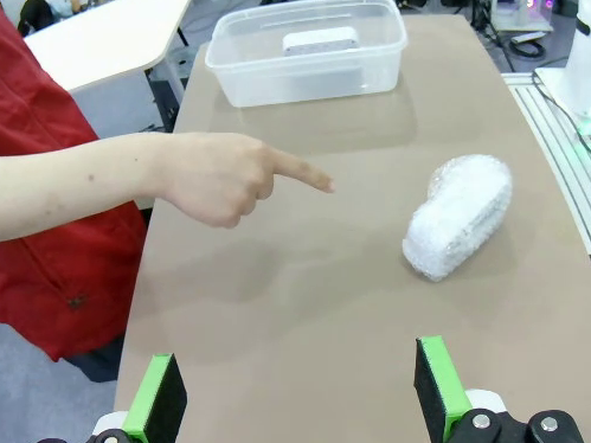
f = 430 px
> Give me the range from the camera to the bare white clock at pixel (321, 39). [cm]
roughly 70.2 centimeters
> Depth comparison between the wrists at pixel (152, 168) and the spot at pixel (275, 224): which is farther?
the spot at pixel (275, 224)
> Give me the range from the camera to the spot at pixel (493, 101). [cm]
roughly 65.8 centimeters
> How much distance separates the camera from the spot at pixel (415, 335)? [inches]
roughly 17.7 inches
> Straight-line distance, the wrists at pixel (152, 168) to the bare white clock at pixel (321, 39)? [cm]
roughly 46.2 centimeters
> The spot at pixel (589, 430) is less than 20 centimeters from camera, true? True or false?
false
